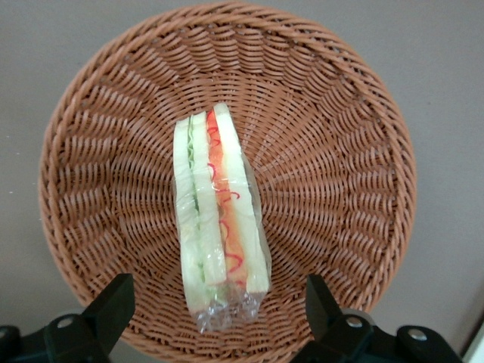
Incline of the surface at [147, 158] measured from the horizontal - 4°
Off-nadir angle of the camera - 8°
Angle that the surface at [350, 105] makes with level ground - 67°
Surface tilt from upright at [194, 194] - 53°
